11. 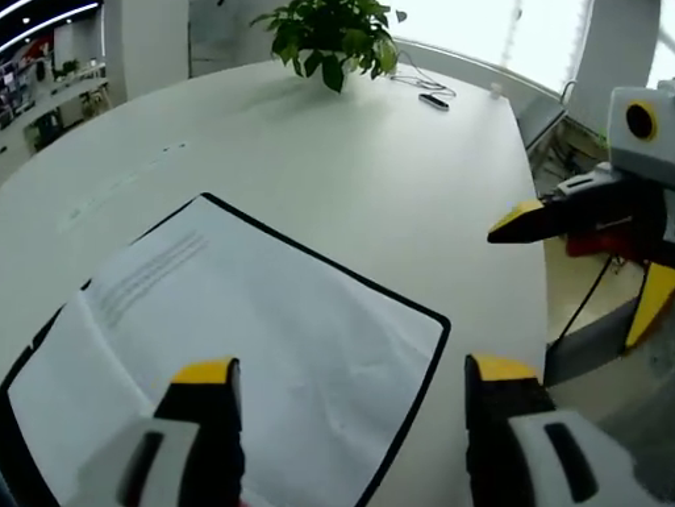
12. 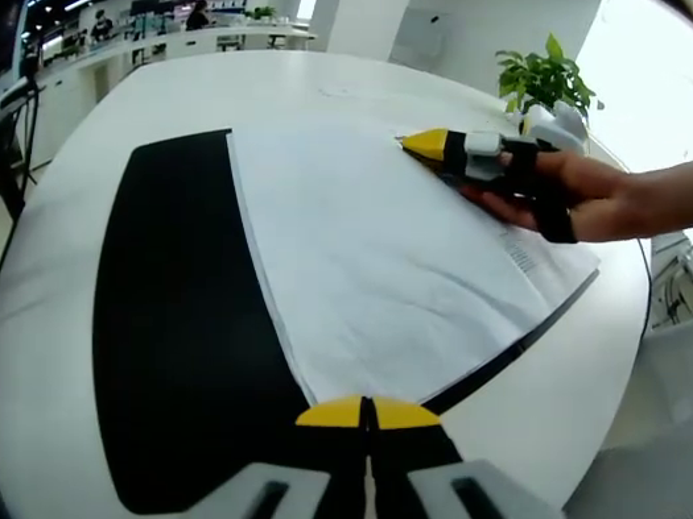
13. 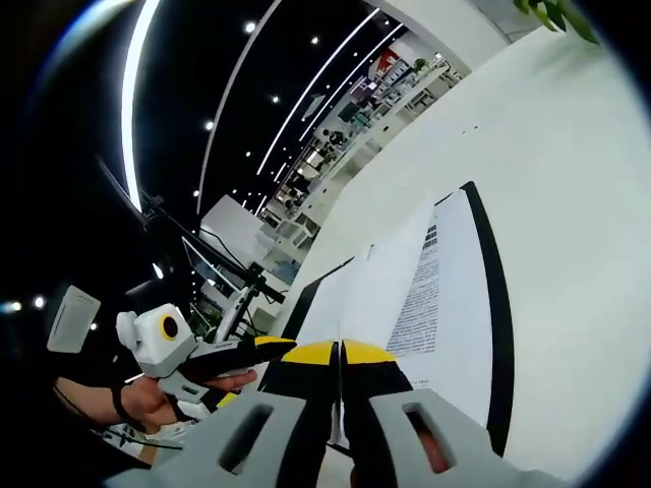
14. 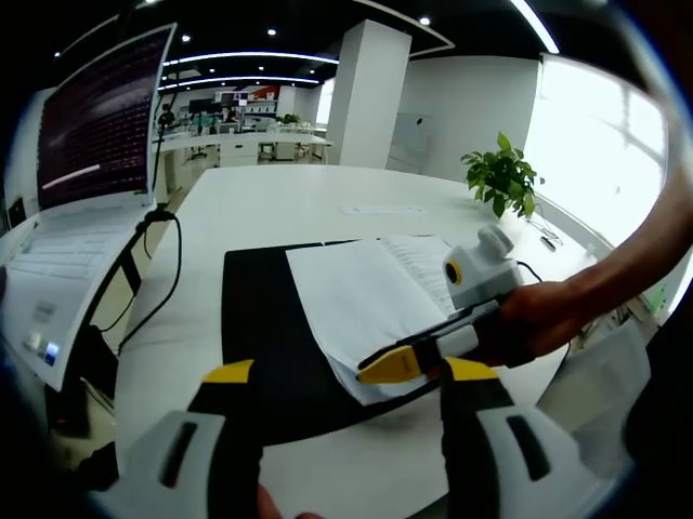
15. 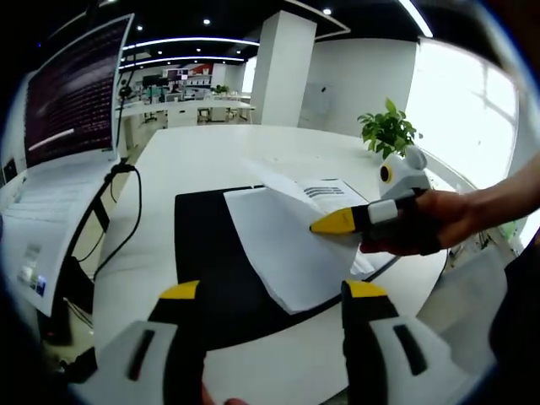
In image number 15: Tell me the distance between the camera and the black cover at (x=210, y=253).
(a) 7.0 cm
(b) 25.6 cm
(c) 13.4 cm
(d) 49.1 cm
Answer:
b
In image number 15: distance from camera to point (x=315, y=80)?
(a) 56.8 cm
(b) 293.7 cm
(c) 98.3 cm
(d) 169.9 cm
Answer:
b
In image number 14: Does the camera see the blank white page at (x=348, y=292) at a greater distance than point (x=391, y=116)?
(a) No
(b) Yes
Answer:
a
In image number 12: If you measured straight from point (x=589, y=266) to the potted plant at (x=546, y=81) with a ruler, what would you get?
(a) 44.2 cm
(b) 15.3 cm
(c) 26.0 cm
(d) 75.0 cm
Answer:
d
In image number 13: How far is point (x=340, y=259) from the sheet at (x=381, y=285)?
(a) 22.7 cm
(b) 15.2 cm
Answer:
a
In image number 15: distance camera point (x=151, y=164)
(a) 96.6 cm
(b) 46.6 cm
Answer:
b
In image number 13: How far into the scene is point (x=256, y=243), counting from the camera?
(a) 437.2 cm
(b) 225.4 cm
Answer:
a
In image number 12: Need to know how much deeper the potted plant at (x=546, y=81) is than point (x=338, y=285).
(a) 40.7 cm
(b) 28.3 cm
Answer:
a
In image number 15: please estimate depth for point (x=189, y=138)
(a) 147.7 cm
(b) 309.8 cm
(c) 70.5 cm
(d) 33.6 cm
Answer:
c
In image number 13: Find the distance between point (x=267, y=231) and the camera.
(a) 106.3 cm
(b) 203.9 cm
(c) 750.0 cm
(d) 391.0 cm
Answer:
d
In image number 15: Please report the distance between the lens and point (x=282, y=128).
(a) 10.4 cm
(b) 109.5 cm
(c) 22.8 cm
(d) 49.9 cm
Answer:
b
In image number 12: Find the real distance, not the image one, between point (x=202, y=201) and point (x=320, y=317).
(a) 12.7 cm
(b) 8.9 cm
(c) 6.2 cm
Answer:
a
